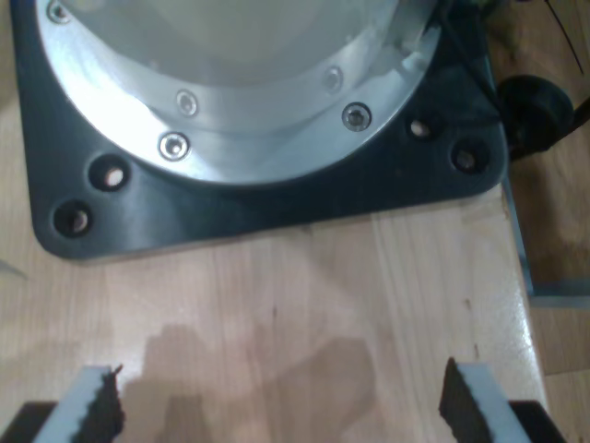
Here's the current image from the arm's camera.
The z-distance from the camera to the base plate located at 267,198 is 17.3 centimetres.
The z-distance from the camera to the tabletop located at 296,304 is 17.4 centimetres.
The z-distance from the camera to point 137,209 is 17.2 centimetres.
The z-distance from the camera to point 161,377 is 17.1 centimetres.
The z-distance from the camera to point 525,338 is 17.4 centimetres.
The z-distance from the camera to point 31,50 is 17.6 centimetres.
